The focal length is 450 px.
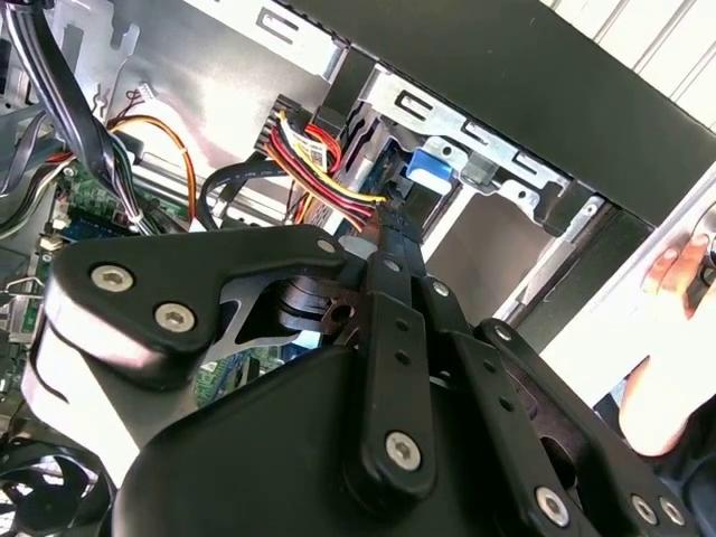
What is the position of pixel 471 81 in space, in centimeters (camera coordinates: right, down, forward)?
(3.5, -5.6, 13.3)

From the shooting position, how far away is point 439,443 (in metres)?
0.08

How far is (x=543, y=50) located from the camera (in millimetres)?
130

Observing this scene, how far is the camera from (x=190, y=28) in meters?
0.27

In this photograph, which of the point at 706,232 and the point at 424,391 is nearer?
the point at 424,391

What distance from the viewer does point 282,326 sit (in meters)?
0.11

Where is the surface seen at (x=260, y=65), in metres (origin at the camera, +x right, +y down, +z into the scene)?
(-0.062, -0.129, 0.283)

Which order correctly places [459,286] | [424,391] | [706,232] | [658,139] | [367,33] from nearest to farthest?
[424,391]
[367,33]
[658,139]
[459,286]
[706,232]

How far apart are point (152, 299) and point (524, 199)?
14.2cm

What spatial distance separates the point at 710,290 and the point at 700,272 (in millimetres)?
17

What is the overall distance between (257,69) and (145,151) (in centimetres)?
9.4

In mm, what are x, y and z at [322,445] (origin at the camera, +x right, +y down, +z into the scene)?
(-5, 27, 67)

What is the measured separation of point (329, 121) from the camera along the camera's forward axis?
13.9 centimetres

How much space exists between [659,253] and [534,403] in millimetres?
357

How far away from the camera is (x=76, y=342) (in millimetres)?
69

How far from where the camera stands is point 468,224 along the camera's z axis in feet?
0.93

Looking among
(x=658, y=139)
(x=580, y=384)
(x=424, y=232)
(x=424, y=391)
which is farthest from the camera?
(x=580, y=384)

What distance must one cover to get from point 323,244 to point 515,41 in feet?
0.27

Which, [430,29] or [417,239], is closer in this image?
[430,29]

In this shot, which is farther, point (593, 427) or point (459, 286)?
point (459, 286)

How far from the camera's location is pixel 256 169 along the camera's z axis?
20.3 cm

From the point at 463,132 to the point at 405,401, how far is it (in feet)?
0.33

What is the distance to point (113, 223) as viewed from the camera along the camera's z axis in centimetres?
30.4
